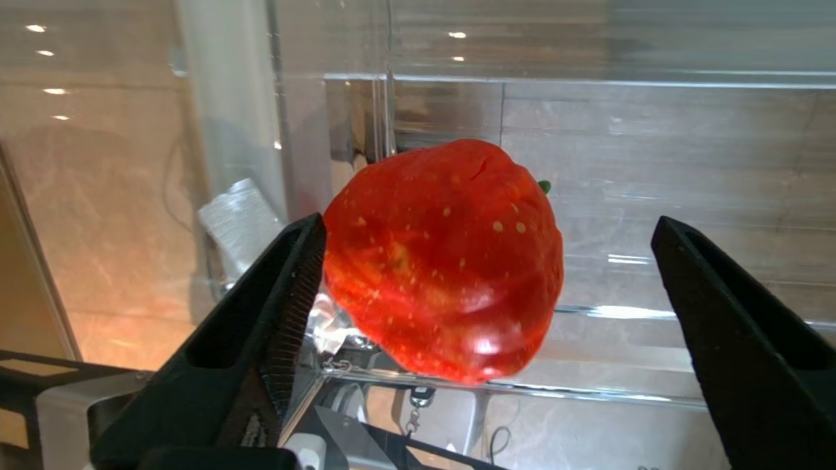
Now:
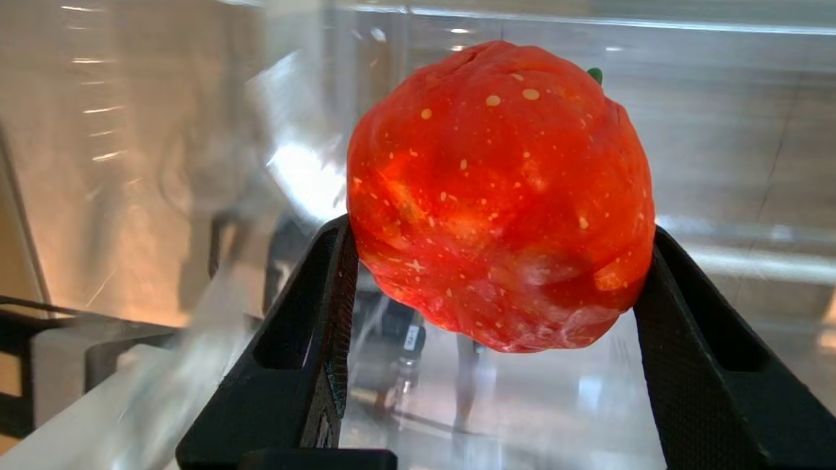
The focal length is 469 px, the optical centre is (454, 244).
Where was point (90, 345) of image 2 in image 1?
[93, 402]
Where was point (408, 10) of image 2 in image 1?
[390, 77]
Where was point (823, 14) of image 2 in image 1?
out of view
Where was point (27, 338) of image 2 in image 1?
[31, 397]
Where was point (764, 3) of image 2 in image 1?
[788, 59]
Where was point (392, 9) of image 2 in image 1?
[370, 77]
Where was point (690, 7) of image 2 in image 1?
[704, 65]
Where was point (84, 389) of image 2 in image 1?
[91, 446]
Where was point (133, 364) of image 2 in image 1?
hidden
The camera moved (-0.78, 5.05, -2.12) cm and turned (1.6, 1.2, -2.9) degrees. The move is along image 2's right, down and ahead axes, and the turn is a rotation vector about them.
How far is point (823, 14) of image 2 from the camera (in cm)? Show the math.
Match in image 1: out of view, so can't triangulate
Estimated depth ~ 22.5 cm
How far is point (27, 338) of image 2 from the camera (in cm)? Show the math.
Match in image 1: (31, 397)
Lens distortion: small
With the camera's turn undone = (31, 397) rotated by (-1.6, -1.2, 2.9) degrees = (1, 392)
Shift in y = 392 - 338 = 54 px
Pixels from centre = 392 - 244 = 148 px
Depth = (focal length * move down - pixels from centre * move ahead) / shift = (469 * 5.05 - 148 * (-2.12)) / 54 = (2368.45 - (-313.76)) / 54 = 2682.21 / 54 = 49.7 cm
